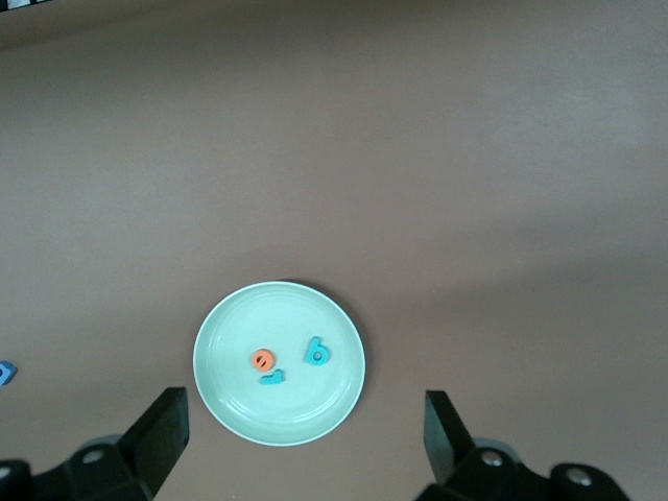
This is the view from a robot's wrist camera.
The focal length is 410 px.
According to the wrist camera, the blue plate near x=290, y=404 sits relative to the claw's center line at 6.5 inches down.
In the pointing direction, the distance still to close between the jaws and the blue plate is 12.3 inches.
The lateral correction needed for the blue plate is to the left.
